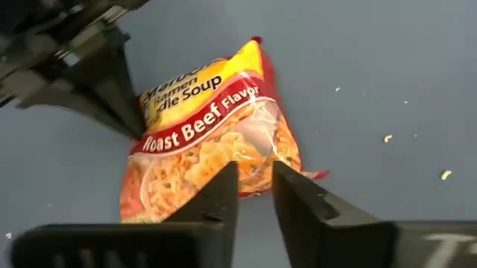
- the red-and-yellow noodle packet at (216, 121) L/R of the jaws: Left.
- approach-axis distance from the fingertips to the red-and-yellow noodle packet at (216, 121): 4 centimeters.
